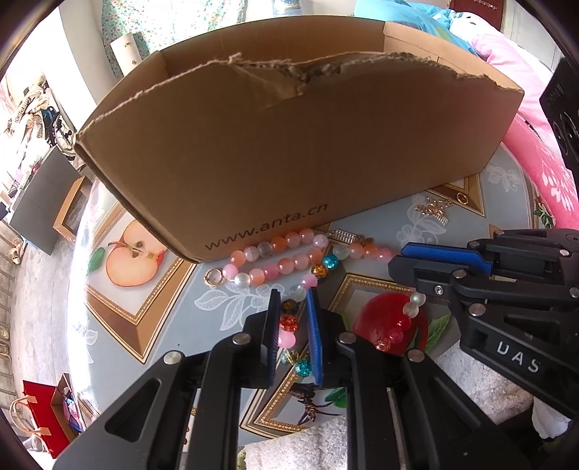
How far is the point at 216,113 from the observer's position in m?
0.058

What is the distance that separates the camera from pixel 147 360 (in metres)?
0.110

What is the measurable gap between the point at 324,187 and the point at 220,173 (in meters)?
0.055

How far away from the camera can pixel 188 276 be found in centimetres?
13.7

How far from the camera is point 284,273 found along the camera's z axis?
12.9cm

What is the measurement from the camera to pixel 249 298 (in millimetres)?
129

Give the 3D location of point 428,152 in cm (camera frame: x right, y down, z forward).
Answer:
(8.6, -5.7, 11.1)

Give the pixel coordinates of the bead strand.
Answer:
(290, 323)

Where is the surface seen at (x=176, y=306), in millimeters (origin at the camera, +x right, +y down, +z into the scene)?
(-74, 41, 127)

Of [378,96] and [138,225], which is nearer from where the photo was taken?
[378,96]

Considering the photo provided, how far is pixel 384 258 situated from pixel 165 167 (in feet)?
0.418

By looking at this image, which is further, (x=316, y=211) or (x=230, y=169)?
(x=316, y=211)

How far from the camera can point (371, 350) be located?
0.071 metres

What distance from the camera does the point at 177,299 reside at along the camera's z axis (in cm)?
13.0

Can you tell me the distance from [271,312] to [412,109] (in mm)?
115

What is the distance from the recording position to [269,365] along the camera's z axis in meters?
0.073

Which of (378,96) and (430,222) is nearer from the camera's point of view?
(378,96)

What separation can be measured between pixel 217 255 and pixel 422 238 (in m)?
0.139
